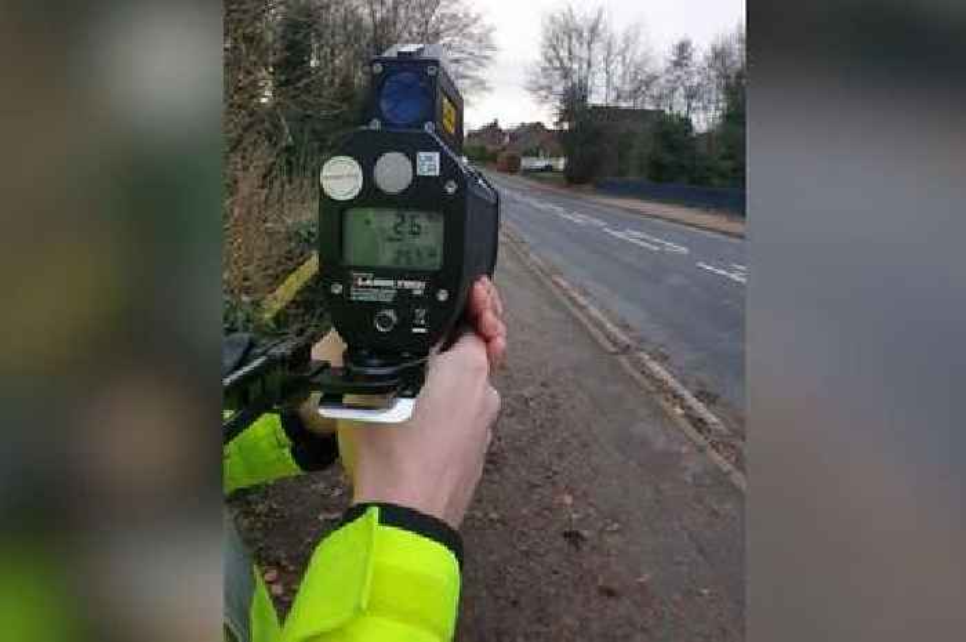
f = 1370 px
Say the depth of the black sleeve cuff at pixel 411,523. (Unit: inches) It's roughly 34.3 inches from the lens.
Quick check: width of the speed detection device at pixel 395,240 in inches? The speed detection device at pixel 395,240: about 4.6 inches.
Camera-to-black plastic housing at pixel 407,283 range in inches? 35.5 inches, roughly.
